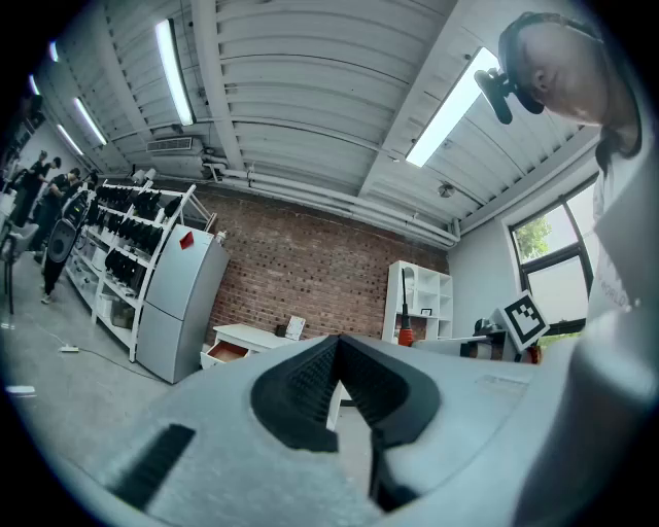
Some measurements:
<question>Does the camera see the surface at (425, 216) at a greater distance than the drawer @ (224, 352)? (Y/N)</question>
<answer>Y.</answer>
<question>Next, the distance between the surface at (369, 276) and the drawer @ (224, 352). Tell me briefly.</question>
<answer>Estimated: 188 cm.</answer>
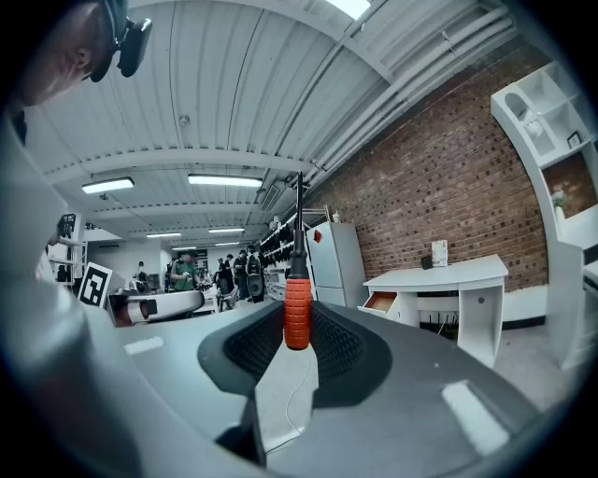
<question>Does the camera see the drawer @ (380, 301) at a greater distance than the surface at (285, 240)? (Y/N)</question>
<answer>N.</answer>
<question>Next, the distance between the drawer @ (380, 301) and the surface at (287, 176). Tell me briefly.</question>
<answer>Estimated: 281 cm.</answer>
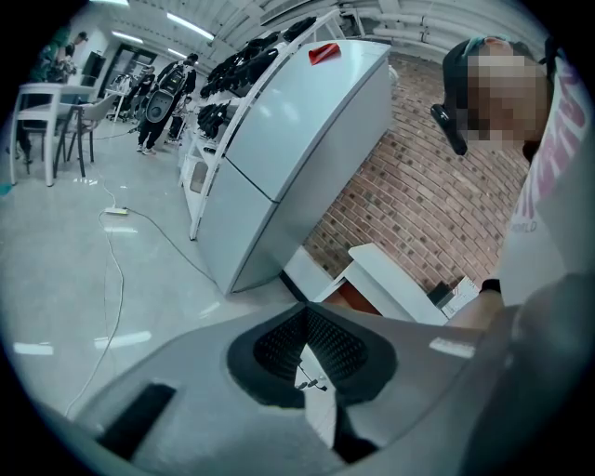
<question>Does the camera see the surface at (397, 280) at a greater distance than the red brick wall @ (408, 178)? (Y/N)</question>
<answer>N.</answer>
<question>Next, the distance between the red brick wall @ (408, 178) and the surface at (271, 212). Tell me briefly.</question>
<answer>Estimated: 86 cm.</answer>
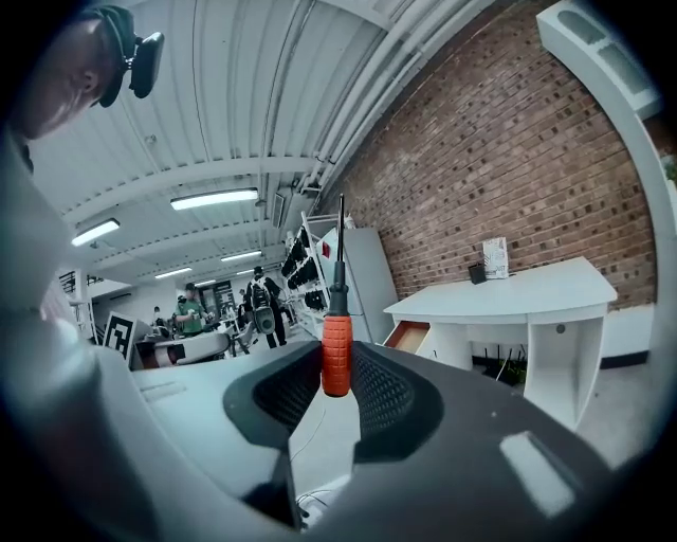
<question>Does the camera see the drawer @ (408, 336) at a greater distance than the screwdriver @ (335, 355)? (Y/N)</question>
<answer>Y.</answer>
<question>Next, the distance between the screwdriver @ (335, 355) and the drawer @ (408, 336). Tell me briefly.</question>
<answer>Estimated: 116 cm.</answer>
